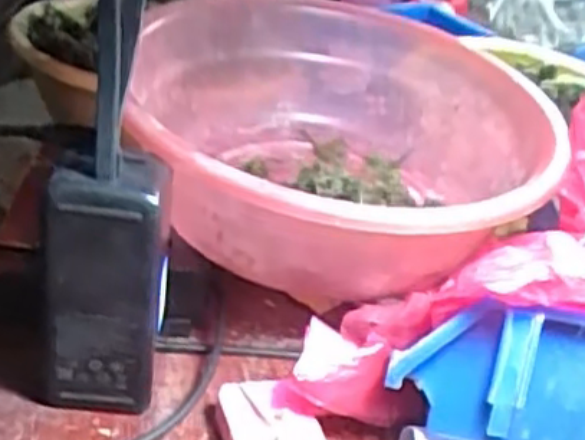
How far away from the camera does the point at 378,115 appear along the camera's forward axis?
0.636m

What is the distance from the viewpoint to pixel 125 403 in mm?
451

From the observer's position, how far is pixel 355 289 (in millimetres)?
464

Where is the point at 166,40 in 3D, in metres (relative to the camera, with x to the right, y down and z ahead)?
(-0.078, -0.111, 0.554)

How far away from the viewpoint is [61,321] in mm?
417

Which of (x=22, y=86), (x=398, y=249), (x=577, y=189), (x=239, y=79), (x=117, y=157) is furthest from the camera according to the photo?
(x=22, y=86)

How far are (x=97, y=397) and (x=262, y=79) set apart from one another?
26.5 centimetres

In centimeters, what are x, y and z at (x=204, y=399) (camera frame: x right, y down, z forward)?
(-4.7, 9.7, 47.0)

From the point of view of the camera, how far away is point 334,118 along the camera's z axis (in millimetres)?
628

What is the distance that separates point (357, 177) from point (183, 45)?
0.136 m

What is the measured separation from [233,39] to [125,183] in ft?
0.725

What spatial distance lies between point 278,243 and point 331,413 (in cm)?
9.4

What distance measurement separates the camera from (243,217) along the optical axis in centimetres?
42.8

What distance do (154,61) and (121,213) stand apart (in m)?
0.188

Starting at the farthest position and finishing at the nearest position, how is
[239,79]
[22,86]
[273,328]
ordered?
[22,86]
[239,79]
[273,328]

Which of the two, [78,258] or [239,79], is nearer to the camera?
[78,258]

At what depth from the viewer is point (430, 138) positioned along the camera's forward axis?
62.2 centimetres

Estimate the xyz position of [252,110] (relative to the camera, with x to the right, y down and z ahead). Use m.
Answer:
(-0.028, -0.078, 0.630)

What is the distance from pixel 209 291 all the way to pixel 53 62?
0.233 meters

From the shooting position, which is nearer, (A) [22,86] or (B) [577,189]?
(B) [577,189]

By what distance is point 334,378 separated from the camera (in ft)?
1.444

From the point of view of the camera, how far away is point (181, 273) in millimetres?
503

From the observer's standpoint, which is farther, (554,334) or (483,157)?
(483,157)
